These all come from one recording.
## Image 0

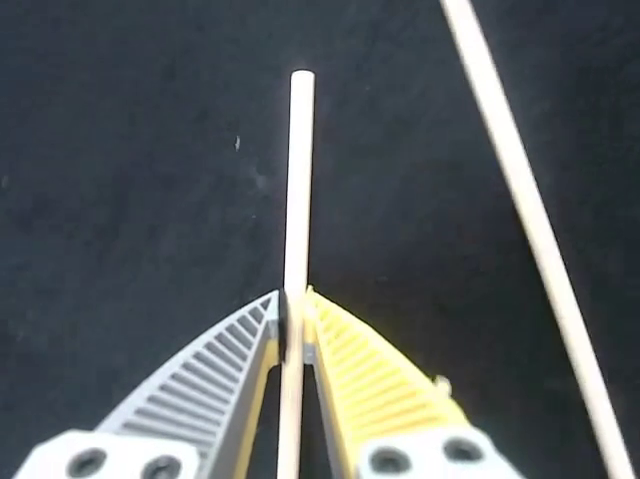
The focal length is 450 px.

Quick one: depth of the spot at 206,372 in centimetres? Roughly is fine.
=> 10
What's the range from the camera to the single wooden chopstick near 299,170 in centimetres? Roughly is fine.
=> 11
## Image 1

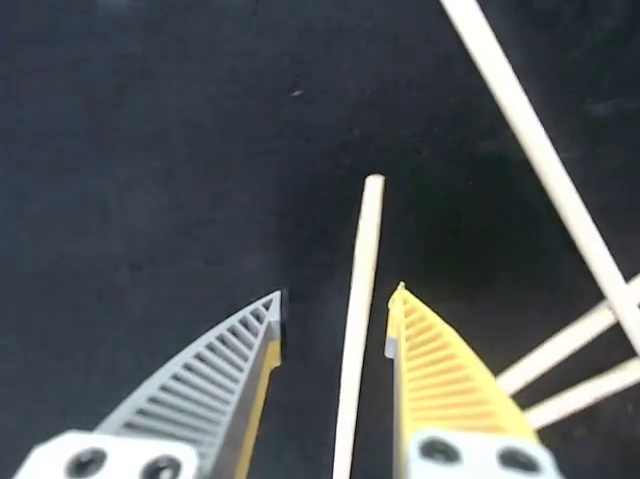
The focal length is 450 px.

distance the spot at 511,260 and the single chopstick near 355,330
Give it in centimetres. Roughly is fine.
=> 5
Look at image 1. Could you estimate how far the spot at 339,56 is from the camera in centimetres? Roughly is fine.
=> 10
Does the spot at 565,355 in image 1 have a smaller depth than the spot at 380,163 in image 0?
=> No
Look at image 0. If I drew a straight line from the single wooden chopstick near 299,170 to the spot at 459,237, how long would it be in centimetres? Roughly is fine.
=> 4
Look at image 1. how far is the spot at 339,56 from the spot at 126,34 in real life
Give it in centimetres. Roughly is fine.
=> 5
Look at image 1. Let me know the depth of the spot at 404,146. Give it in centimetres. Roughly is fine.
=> 11
